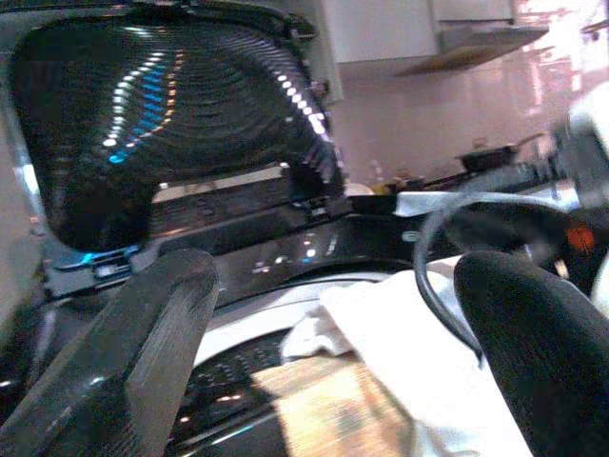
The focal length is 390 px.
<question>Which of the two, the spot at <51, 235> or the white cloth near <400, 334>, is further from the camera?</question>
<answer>spot at <51, 235></answer>
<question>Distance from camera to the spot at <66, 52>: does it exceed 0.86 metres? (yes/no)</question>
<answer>No.</answer>
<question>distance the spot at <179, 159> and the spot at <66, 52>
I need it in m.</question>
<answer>0.190</answer>
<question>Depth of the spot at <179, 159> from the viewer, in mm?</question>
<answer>507</answer>
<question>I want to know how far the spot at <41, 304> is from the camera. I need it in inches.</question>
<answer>16.6</answer>
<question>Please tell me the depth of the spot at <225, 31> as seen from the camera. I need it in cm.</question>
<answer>58.9</answer>
